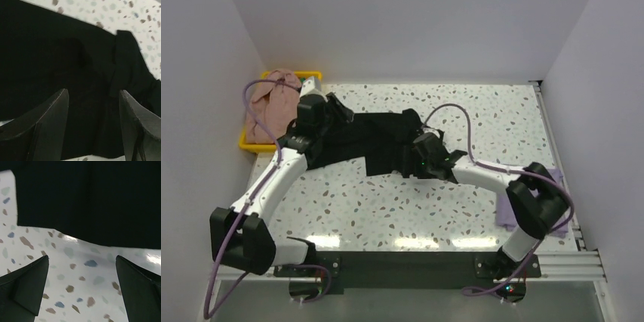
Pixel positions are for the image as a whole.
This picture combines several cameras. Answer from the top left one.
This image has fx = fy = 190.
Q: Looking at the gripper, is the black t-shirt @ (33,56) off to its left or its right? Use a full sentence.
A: The side of the gripper that the black t-shirt @ (33,56) is on is the left.
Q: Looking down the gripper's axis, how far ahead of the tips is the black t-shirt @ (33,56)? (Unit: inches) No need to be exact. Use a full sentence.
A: Along the gripper's pointing direction, the black t-shirt @ (33,56) lies ahead of the fingertips by 6 inches.
